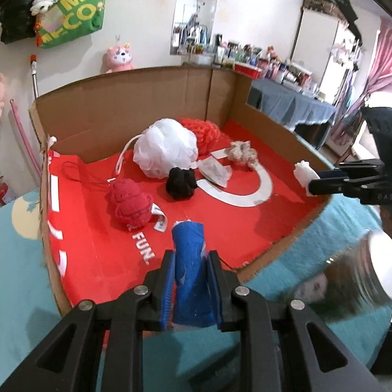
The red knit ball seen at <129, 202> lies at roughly 7.5 in from the camera.
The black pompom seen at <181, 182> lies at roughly 8.6 in from the camera.
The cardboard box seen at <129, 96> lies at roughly 9.2 in from the camera.
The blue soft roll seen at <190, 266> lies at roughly 4.4 in from the camera.
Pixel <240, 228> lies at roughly 8.7 in from the camera.
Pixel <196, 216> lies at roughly 8.8 in from the camera.
